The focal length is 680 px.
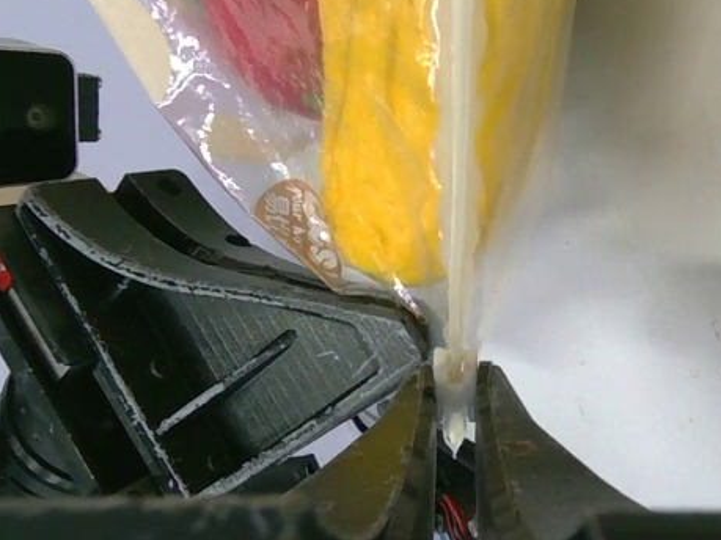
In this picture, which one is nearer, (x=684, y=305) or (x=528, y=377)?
(x=684, y=305)

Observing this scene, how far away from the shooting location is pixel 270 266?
0.600 ft

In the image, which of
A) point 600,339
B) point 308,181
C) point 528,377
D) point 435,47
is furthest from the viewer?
point 528,377

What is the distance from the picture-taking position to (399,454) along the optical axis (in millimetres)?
89

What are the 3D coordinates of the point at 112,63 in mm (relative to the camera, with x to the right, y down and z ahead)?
(-232, -199, 687)

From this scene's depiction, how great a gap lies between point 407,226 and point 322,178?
0.086 ft

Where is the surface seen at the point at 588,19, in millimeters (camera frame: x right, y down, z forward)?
(56, -62, 156)

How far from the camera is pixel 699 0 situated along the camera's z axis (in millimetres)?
122

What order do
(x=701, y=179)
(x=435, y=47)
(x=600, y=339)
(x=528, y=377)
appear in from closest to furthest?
(x=435, y=47), (x=701, y=179), (x=600, y=339), (x=528, y=377)

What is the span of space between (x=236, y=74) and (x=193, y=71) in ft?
0.050

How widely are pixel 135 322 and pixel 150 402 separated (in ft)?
0.080

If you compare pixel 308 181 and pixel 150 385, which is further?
pixel 150 385

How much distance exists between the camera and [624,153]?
157 mm

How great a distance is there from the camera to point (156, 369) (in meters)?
0.194

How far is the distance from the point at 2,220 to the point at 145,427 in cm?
7.4

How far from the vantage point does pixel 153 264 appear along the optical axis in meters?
0.190

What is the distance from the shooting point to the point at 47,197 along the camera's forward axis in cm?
20.5

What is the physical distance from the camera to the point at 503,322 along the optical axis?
0.257m

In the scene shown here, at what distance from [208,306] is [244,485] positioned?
0.050m

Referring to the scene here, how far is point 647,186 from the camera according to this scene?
0.151m

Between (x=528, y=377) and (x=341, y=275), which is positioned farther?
(x=528, y=377)

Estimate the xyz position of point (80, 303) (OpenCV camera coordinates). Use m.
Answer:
(-0.075, 0.009, 0.197)

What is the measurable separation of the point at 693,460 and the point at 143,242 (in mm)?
163
